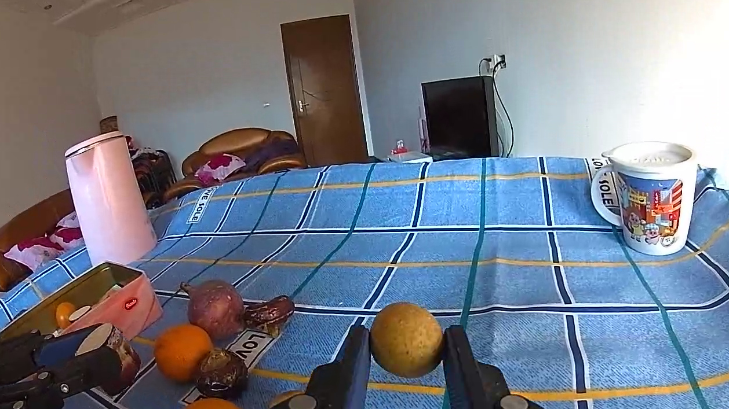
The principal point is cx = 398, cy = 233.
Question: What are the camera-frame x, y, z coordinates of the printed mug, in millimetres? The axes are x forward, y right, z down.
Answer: (253, 222, -60)

